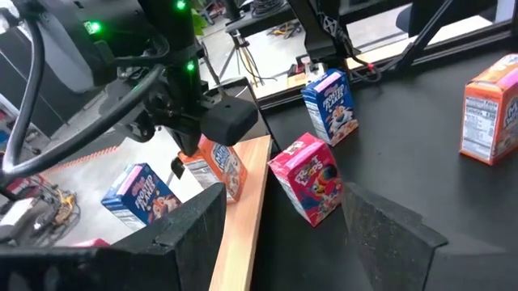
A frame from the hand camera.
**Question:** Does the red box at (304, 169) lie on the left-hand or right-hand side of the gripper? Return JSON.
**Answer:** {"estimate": "right"}

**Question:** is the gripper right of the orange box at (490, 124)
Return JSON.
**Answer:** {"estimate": false}

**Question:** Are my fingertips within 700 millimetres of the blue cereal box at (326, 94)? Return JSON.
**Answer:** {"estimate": true}

